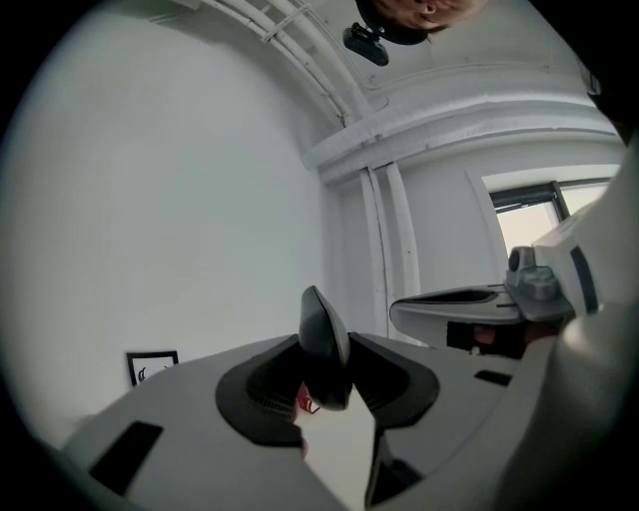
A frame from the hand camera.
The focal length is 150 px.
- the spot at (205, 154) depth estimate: 43.4 centimetres
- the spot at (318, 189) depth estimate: 106.5 centimetres
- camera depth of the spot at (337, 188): 129.3 centimetres
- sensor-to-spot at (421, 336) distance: 9.6 centimetres
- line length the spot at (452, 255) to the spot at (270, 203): 112.2 centimetres
